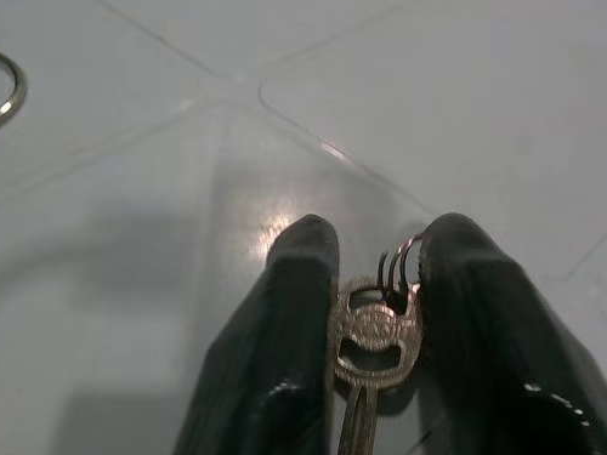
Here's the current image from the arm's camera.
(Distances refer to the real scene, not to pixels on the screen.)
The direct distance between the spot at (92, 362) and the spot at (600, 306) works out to 10.8 cm.
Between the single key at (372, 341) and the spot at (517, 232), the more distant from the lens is the spot at (517, 232).
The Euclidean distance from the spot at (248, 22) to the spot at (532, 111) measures 10.0 cm.
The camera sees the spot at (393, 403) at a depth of 9.4 cm.
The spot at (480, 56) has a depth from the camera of 16.6 cm.
